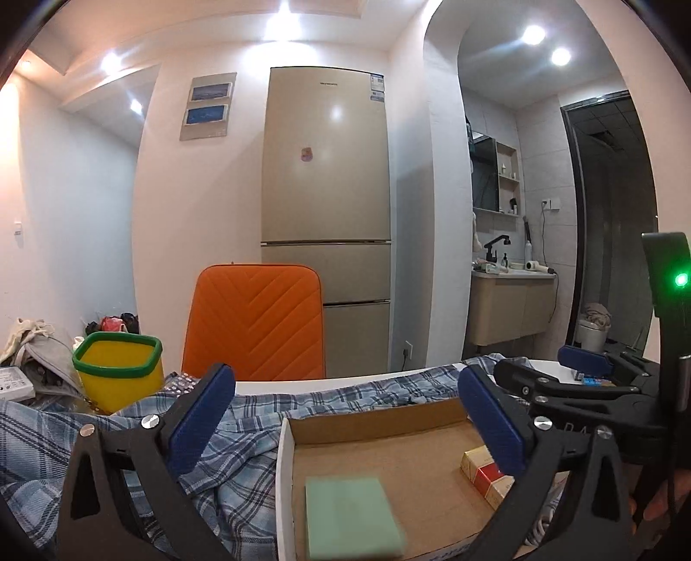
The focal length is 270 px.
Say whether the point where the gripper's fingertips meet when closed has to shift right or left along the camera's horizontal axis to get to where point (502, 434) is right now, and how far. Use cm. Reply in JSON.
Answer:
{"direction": "right", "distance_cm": 5.2}

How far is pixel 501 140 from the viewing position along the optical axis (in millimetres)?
1672

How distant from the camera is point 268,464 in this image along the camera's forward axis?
22.7 centimetres

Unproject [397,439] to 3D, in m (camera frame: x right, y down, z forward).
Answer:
(0.062, 0.178, 0.271)

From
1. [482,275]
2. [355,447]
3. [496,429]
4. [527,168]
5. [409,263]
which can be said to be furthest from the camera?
[527,168]

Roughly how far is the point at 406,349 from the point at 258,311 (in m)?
1.115

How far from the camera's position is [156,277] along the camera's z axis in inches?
52.06

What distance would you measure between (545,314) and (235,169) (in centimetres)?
221.4

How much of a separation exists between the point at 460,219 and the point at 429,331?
57.9 centimetres

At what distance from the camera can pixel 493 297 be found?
4.215ft

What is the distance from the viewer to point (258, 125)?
131.0 cm

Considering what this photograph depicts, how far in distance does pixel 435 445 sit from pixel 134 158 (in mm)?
3839

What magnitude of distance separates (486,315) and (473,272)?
0.251 metres

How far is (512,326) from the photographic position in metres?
1.390

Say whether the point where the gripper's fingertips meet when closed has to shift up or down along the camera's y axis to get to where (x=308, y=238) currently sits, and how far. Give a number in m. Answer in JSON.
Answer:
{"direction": "up", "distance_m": 0.222}

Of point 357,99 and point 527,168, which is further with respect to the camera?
point 527,168

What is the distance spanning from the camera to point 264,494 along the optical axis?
0.605 feet

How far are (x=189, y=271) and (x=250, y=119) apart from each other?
0.984m

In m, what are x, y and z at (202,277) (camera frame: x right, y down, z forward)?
(-0.362, -0.028, 0.611)

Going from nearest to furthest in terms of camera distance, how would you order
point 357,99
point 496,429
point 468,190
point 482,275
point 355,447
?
1. point 496,429
2. point 355,447
3. point 357,99
4. point 468,190
5. point 482,275

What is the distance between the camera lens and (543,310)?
4.745 ft

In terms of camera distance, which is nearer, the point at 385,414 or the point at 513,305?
the point at 385,414

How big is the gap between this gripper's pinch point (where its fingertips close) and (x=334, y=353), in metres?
0.982

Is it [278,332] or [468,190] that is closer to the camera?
[278,332]

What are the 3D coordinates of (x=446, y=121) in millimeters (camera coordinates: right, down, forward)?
(531, -870, 1108)

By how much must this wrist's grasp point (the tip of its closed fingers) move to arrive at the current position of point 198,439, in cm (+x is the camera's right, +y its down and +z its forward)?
(-5.0, 1.7, -6.0)

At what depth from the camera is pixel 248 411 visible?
0.312m
